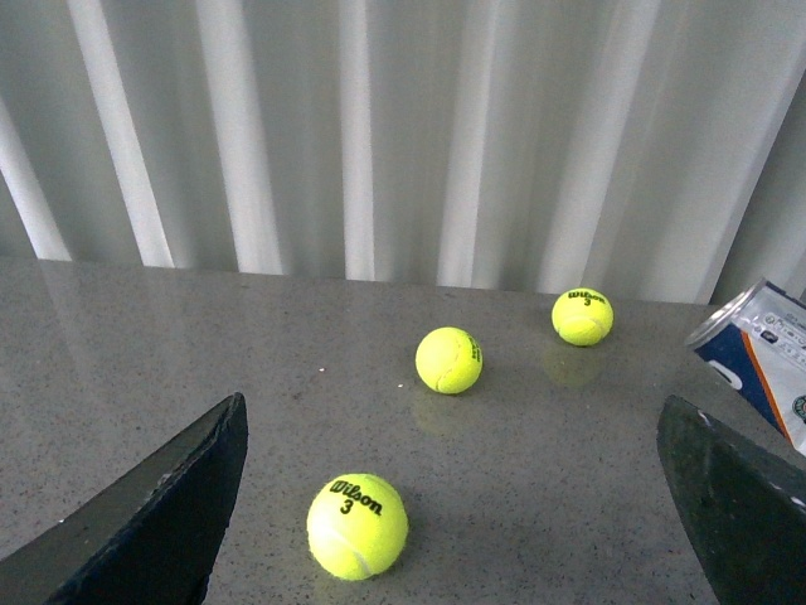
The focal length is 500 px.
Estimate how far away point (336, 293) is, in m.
0.684
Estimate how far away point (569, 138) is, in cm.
61.1
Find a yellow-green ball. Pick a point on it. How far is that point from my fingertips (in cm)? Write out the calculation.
Where the fingertips would meet: pixel (446, 415), depth ≈ 10.2 cm
Yellow-green ball: pixel (357, 516), depth ≈ 31.7 cm
Forward = object depth - fingertip depth = 31.7 - 10.2 = 21.5 cm
Right of the fingertips ≈ -3.8 cm
Down from the fingertips ≈ 10.9 cm
Total distance = √(forward² + right² + down²) = √(21.5² + (-3.8)² + 10.9²) = 24.4 cm
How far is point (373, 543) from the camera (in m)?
0.315
